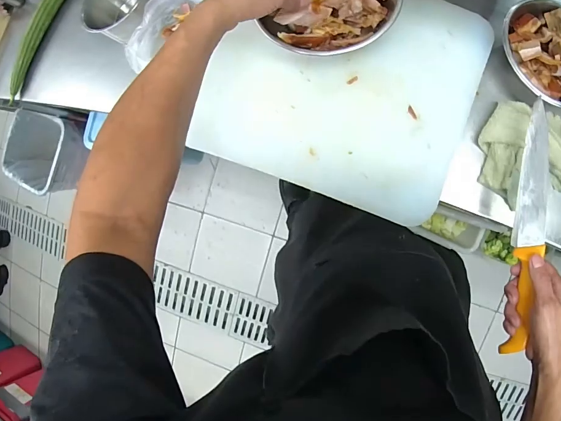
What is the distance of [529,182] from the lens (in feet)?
1.23

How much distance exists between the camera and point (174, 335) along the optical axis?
5.144ft

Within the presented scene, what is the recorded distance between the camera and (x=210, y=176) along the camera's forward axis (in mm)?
1484

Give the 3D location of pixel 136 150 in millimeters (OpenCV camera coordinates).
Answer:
(-116, -51, 287)

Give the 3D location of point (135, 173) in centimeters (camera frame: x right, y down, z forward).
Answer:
(-11.6, -3.2, 28.6)

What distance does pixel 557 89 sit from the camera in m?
0.42

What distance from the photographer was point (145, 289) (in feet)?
0.83

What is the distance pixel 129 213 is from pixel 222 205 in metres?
1.21

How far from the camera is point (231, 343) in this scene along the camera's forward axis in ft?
4.85

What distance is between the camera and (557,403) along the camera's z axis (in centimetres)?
29.2

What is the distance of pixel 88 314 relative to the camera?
0.21 metres

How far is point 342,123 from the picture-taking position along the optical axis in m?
0.51

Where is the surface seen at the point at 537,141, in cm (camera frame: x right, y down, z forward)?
(29.8, -9.5, 36.8)
